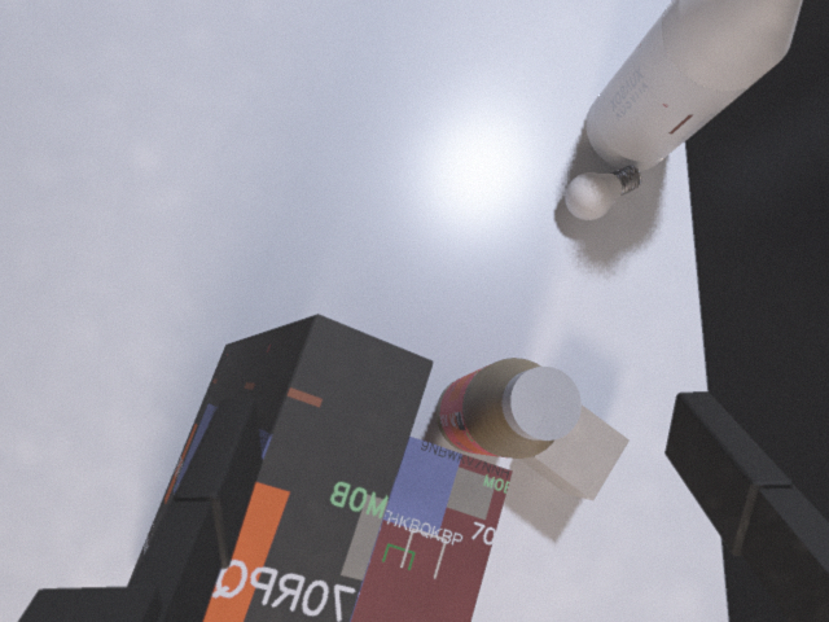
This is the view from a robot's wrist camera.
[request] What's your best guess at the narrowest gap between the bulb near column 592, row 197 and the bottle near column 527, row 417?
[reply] 12.2 cm
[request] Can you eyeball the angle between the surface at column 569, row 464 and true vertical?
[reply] 90 degrees
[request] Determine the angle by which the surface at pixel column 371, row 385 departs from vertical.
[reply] 72 degrees
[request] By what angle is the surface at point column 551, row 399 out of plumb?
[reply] 90 degrees
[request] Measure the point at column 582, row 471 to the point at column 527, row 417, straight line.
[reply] 11.3 cm
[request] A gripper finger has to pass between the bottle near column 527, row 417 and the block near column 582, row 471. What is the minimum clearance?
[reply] 1.1 cm
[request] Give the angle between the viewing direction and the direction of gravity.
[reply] 14 degrees
